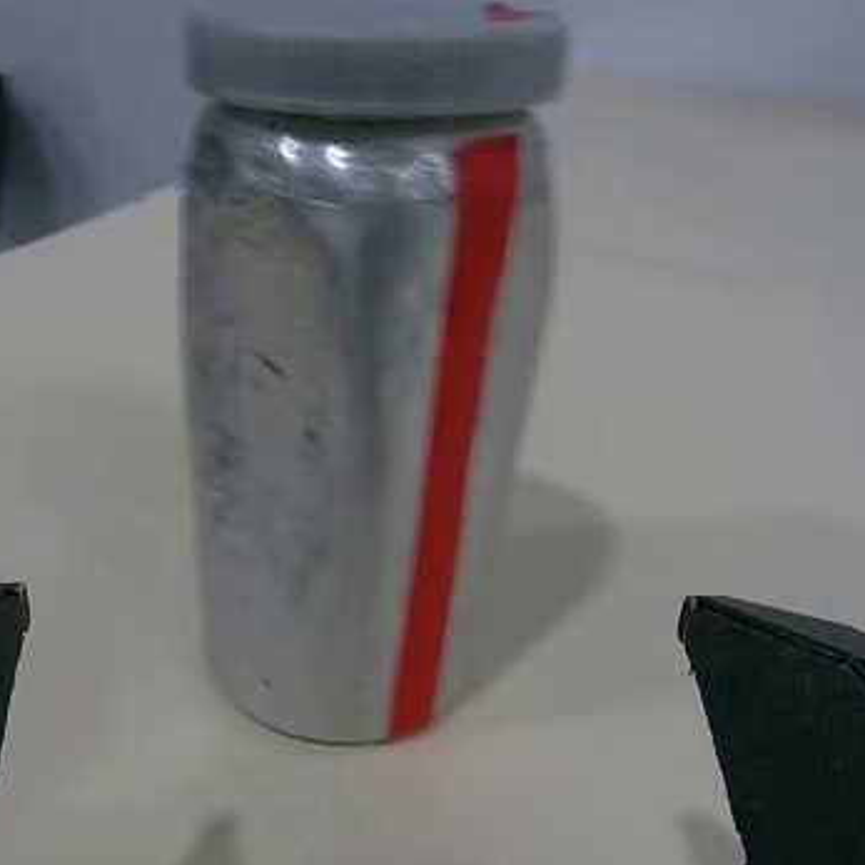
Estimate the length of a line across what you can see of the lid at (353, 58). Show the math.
Actual size ≈ 5.1 cm
Opposite edges: (187, 55), (563, 63)
Size in the image = sqrt((563 - 187)^2 + (63 - 55)^2) = 376 px
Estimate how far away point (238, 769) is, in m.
0.176
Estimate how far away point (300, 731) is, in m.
0.180
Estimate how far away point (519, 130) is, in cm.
13.2
